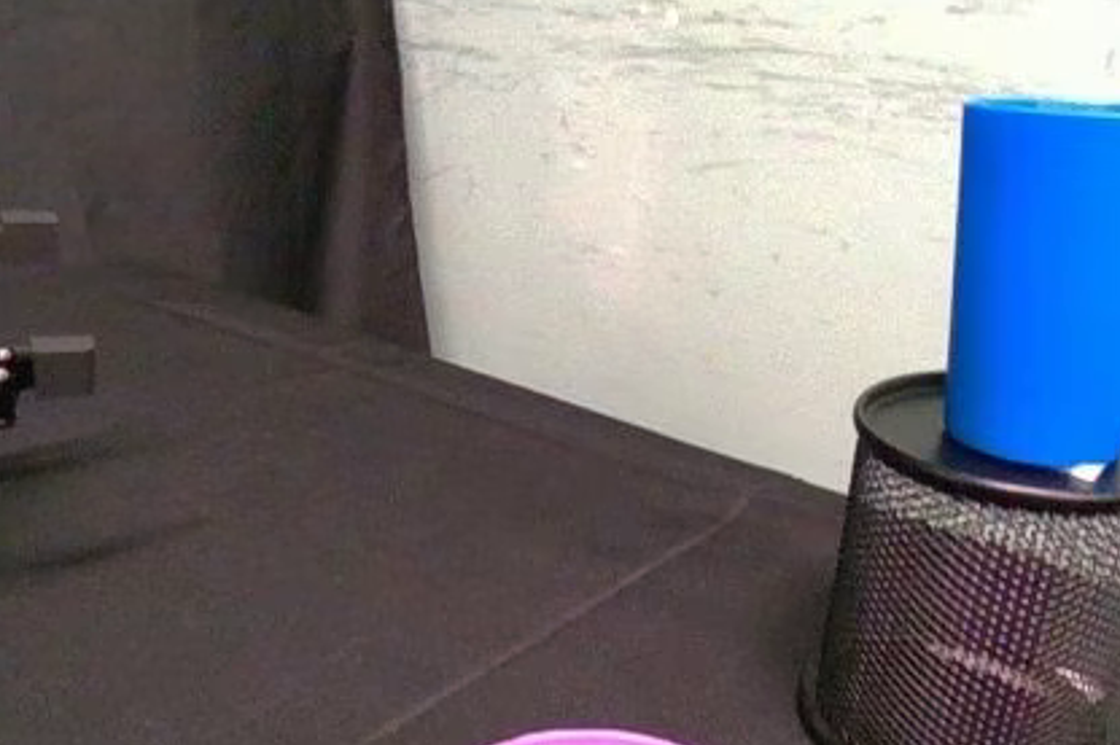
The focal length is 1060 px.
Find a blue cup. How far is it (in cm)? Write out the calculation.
Position in the image: (1091, 205)
Endpoints: (1089, 462), (1112, 106)
Size in pixels = √((1112 − 1089)² + (462 − 106)²) = 357 px
Physical size ≈ 8.4 cm
Distance from the camera = focal length × physical size / size in pixels = 1060 × 8.4 / 357 = 24.9 cm
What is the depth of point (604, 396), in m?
0.93
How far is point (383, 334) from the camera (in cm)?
98.6
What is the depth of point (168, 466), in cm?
48.1
